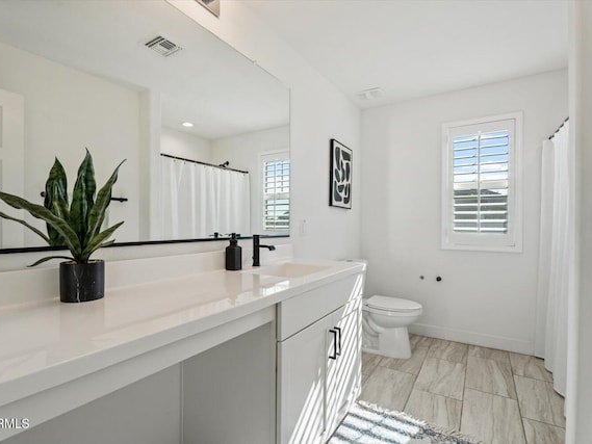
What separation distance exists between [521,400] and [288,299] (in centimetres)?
177

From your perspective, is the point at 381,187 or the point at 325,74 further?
the point at 381,187

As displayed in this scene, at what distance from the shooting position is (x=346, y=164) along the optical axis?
9.39ft

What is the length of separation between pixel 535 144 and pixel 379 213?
1.38 meters

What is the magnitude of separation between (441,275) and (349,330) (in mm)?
1663

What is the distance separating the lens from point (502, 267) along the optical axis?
2.66 meters

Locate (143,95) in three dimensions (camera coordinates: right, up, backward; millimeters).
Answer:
(-629, 521, -1219)

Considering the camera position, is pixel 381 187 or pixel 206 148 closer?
pixel 206 148

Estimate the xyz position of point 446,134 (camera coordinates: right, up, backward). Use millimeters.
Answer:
(1406, 817, -2872)

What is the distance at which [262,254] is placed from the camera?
174cm

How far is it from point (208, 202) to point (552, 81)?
2.87 m

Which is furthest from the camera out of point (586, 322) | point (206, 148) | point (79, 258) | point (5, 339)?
point (206, 148)

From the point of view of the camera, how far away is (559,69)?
245cm

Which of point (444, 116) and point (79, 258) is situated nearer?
point (79, 258)

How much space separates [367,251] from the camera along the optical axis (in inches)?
128

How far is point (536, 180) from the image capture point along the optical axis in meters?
2.53

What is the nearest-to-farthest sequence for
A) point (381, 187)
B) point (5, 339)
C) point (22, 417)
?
point (22, 417) < point (5, 339) < point (381, 187)

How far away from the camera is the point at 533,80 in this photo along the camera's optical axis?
2560 millimetres

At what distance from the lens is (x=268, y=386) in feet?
3.50

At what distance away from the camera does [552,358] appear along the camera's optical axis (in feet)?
7.25

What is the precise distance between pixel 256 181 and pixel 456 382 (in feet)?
6.18

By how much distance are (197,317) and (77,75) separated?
0.92m

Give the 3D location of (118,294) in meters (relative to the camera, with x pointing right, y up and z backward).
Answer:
(-0.59, -0.24, -0.98)
